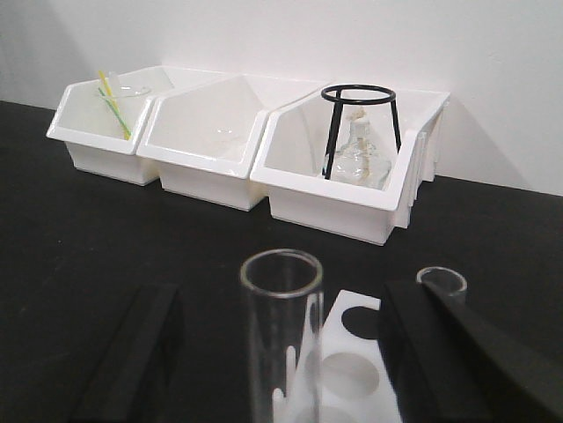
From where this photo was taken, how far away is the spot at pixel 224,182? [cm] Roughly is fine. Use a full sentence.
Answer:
The spot at pixel 224,182 appears at a camera distance of 49 cm.
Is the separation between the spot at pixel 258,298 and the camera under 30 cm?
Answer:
Yes.
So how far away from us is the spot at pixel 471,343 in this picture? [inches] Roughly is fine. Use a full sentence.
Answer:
From the viewpoint of this photo, the spot at pixel 471,343 is 3 in away.
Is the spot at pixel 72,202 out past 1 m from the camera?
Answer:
No.
